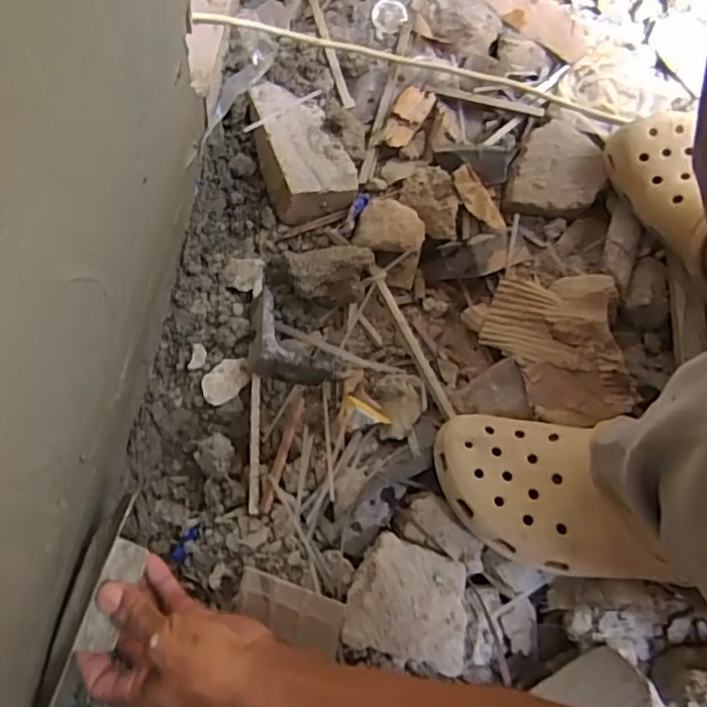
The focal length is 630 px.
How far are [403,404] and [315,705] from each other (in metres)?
0.260

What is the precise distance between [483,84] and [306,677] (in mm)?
556

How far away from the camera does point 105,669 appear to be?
45.1 cm

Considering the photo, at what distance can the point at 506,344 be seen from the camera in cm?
58.3

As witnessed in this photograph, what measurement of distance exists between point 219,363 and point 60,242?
0.293 m

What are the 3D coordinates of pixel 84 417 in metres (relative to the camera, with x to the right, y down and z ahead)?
(-0.180, 0.043, 0.407)

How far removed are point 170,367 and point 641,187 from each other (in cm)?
46.5

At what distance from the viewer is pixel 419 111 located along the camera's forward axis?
0.641m

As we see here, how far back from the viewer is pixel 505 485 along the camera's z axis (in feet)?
1.686

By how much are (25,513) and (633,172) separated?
0.567 metres

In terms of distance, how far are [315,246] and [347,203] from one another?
53mm

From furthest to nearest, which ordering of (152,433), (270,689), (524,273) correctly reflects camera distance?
(524,273), (152,433), (270,689)

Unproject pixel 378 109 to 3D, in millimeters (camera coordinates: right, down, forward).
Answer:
(25, -257, 647)

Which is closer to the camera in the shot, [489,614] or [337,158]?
[489,614]

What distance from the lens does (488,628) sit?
1.760 feet

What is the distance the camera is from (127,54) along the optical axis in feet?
1.073

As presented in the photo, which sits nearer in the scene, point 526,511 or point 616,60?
point 526,511

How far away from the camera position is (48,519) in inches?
14.59

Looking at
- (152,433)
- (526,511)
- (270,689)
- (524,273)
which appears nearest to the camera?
(270,689)

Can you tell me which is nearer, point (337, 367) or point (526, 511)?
point (526, 511)

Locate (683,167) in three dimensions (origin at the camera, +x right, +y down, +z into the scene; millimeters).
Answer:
(288, -168, 588)

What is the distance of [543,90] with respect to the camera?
2.165ft

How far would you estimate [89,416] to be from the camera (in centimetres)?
41.6
